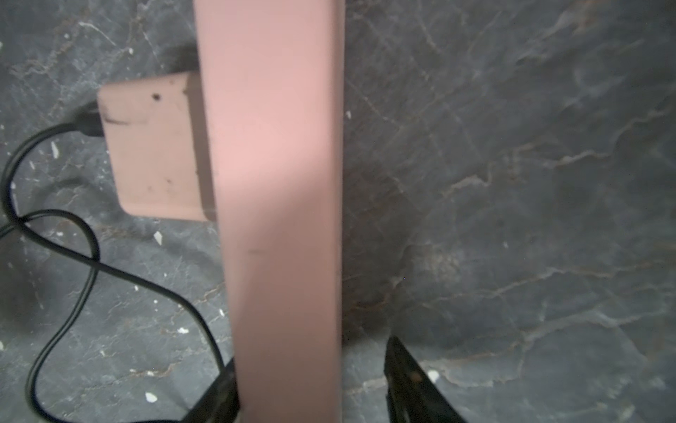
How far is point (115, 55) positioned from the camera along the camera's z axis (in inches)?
3.88

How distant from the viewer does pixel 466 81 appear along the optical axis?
7.8 centimetres

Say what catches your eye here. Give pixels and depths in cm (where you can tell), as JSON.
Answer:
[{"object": "pink power strip", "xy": [278, 165]}, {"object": "pink adapter", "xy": [154, 146], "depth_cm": 7.5}]

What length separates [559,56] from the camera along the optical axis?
73 millimetres

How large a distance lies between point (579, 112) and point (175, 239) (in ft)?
0.532

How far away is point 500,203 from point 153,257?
0.154 m

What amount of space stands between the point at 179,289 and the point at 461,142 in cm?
13.9

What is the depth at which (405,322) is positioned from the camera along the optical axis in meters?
0.102

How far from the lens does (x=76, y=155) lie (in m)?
0.112

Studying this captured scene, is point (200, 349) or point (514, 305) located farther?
point (200, 349)

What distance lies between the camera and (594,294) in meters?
0.087

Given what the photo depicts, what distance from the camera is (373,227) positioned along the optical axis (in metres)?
0.094

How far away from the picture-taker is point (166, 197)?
3.06 inches

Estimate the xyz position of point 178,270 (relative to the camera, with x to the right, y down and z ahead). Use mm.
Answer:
(-72, 27, 117)

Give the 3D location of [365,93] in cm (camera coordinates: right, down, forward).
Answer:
(1.4, -3.9, 8.4)

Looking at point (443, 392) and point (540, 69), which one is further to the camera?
point (443, 392)

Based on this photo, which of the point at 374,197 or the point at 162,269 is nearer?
the point at 374,197

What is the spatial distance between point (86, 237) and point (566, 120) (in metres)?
0.207
